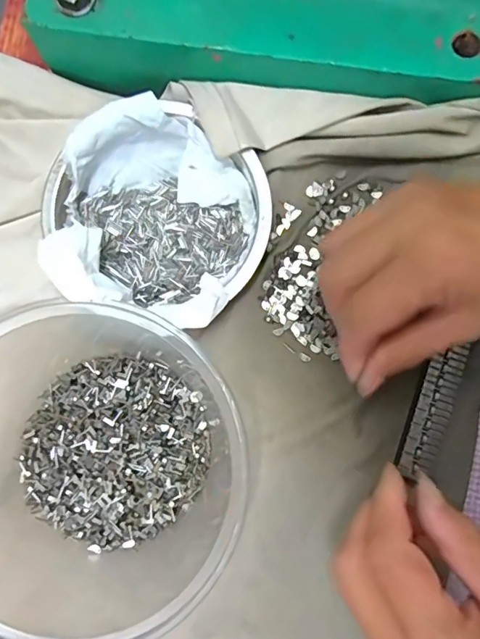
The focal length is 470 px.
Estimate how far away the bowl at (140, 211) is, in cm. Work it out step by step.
Opposite edges: (181, 103), (182, 329)
Real size ≈ 12.5 cm
Apparent size = sqrt((182 - 181)^2 + (329 - 103)^2) = 226 px
Depth = focal length * real size / apparent size = 470 * 12.5 / 226 = 26.0 cm
